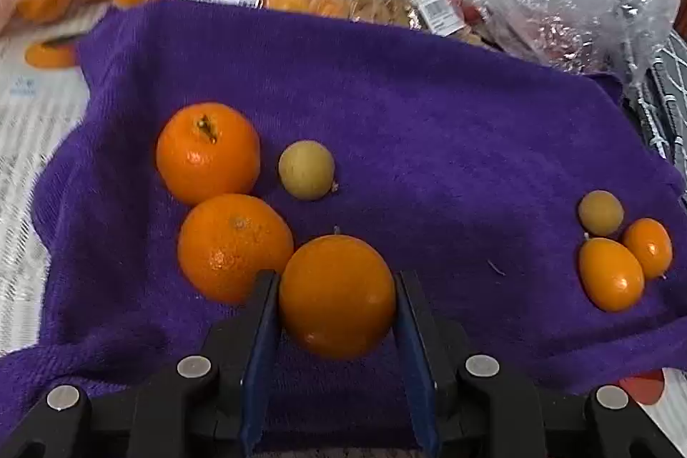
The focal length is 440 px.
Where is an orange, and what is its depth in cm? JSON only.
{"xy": [234, 237], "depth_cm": 13.8}
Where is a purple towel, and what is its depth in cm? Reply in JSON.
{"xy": [468, 154], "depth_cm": 24.4}
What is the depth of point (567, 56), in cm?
32.8
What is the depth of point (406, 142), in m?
0.236
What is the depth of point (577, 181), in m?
0.254
